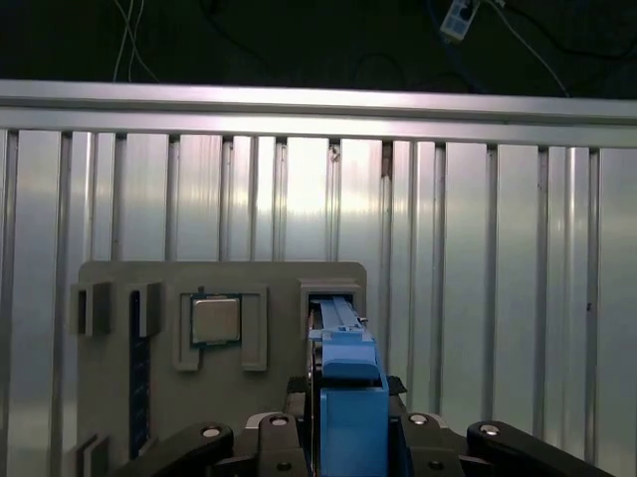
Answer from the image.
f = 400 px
Is the square processor chip @ <215, 320> more remote from the camera than pixel <145, 460>? (yes/no)
Answer:
yes
Quick one: depth of the holder @ <269, 278>? (Unit: metres) Roughly is fine. Use a full sentence.
Answer:
The holder @ <269, 278> is at a depth of 0.28 metres.
Measure how far the square processor chip @ <215, 320> and pixel <145, 460> are from each other. (Unit: metres) Roughly is fine. Use a full sentence.
Answer:
The segment joining the square processor chip @ <215, 320> and pixel <145, 460> has a length of 0.18 metres.
Is pixel <528, 197> at less than 0.4 metres from the camera? (yes/no)
Answer:
yes
Could you figure out which of pixel <580, 95> and pixel <298, 301> is farther away? Use a full sentence.
Answer:
For pixel <580, 95> versus pixel <298, 301>, the deeper object is pixel <580, 95>.
